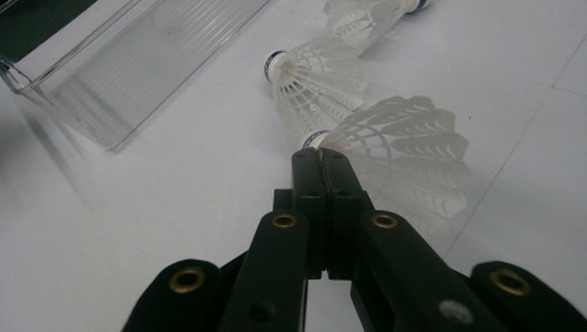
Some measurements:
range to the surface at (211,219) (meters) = 0.195
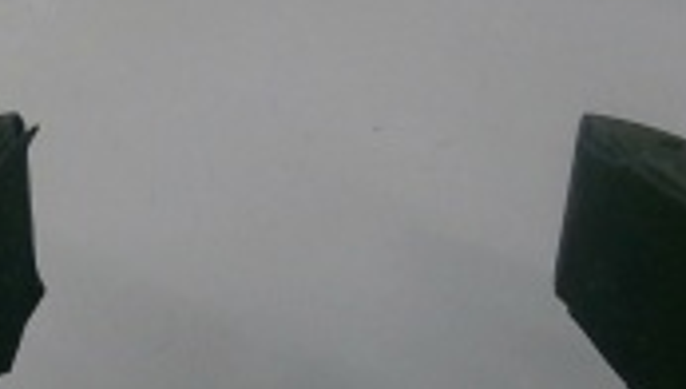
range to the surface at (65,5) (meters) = 0.214
